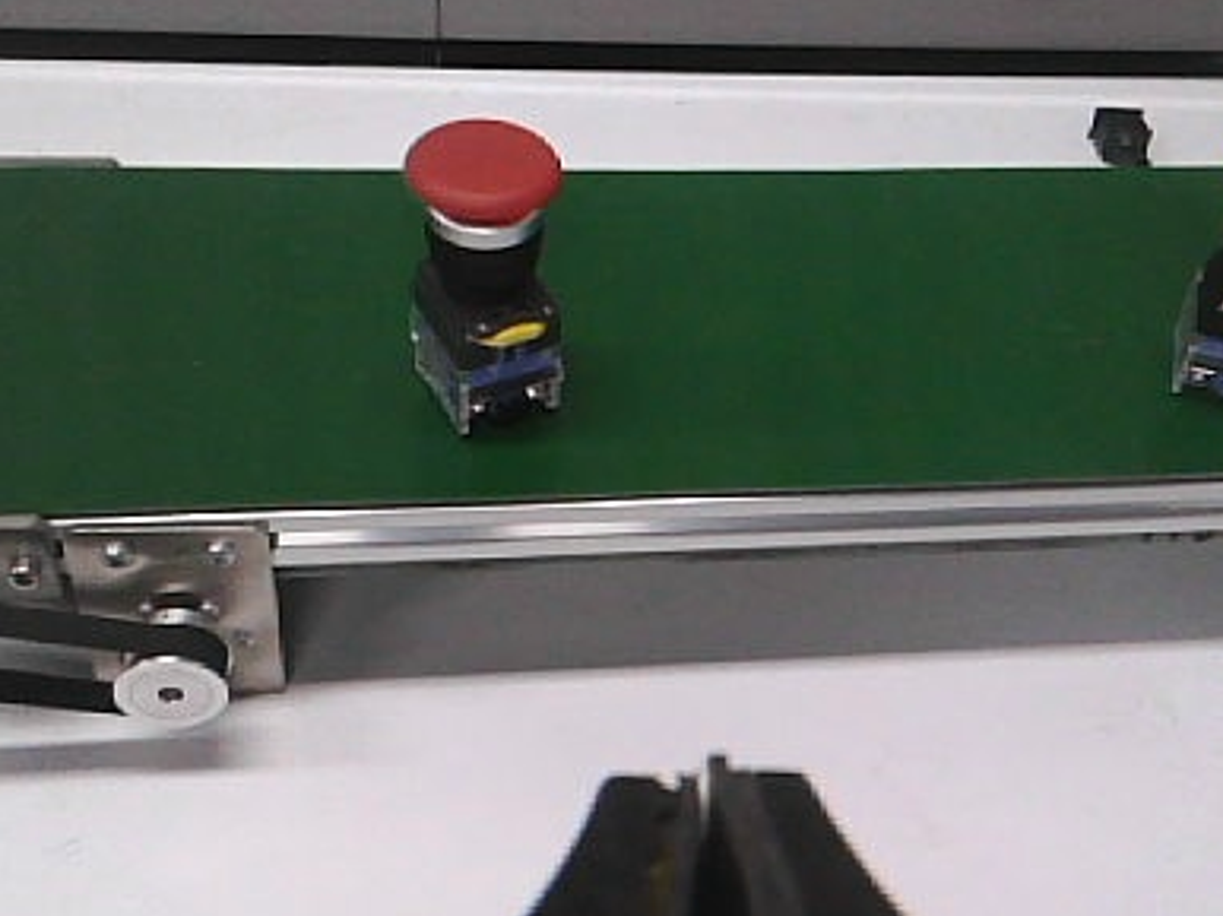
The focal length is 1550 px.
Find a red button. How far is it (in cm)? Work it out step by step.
Location: (480, 169)
Edges: (407, 172), (562, 172)
Size in pixels = 562 - 407 = 155 px
True size ≈ 3.8 cm
Depth = focal length · true size / size in pixels = 1550 · 3.8 / 155 = 38.0 cm
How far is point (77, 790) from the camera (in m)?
0.410
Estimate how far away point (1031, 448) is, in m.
0.431
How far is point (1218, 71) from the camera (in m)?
0.729
